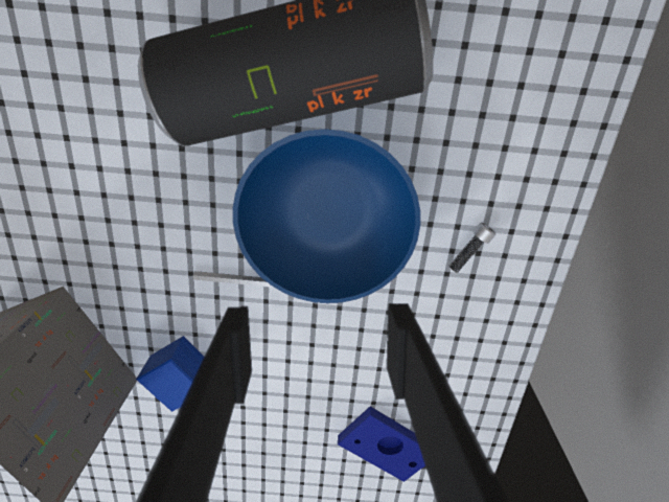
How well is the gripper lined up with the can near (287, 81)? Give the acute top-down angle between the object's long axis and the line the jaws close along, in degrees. 13 degrees
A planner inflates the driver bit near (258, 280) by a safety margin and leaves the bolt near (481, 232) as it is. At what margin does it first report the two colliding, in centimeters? 11 cm
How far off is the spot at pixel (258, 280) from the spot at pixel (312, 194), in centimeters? 7 cm
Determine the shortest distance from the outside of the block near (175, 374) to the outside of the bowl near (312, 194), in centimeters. 10 cm
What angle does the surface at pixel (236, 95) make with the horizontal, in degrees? 13 degrees
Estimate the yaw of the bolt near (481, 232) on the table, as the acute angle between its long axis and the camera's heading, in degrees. 28 degrees
